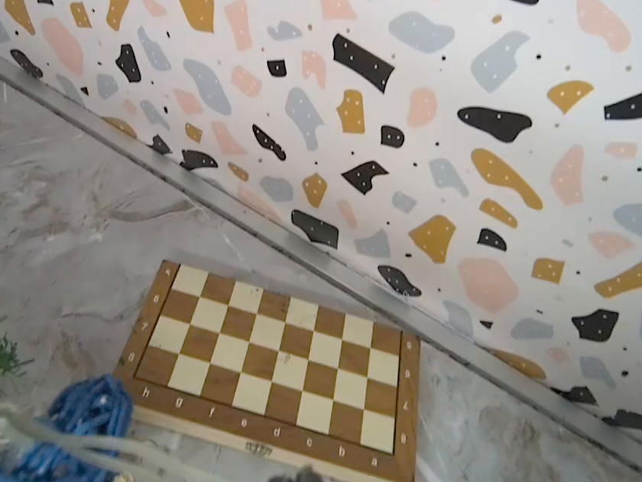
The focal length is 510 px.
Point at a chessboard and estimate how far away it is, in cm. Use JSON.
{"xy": [278, 377], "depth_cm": 41.0}
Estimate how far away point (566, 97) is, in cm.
34.5
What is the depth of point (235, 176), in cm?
56.0
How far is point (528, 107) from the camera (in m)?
0.36
